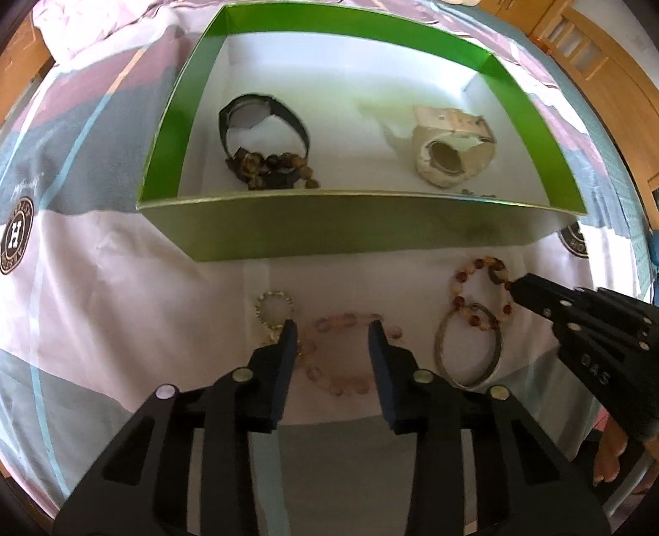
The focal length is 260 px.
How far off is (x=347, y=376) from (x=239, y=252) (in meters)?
0.090

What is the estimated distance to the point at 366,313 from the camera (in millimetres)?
150

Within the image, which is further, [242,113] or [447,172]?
[447,172]

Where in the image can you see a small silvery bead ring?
(257,310)

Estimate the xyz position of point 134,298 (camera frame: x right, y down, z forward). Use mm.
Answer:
(-119, 20, 126)

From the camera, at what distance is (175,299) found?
13.2cm

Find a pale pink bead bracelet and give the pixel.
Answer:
(336, 388)

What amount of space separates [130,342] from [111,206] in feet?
0.322

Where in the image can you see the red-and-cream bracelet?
(458,297)

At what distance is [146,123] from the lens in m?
0.155

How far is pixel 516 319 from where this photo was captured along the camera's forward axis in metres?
0.168

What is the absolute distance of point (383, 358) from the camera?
89 mm

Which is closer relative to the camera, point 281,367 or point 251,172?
point 281,367

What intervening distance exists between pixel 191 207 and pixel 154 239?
0.086 metres

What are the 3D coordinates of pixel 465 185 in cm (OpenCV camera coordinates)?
(11.3, -6.8, 18.9)

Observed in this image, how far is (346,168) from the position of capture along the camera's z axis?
6.78 inches

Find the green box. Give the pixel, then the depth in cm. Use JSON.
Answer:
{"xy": [331, 233], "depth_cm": 12.1}

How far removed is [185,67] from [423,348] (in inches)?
8.44

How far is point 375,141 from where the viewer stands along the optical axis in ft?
0.603

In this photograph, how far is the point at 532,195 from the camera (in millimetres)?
177

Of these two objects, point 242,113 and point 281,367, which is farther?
point 242,113
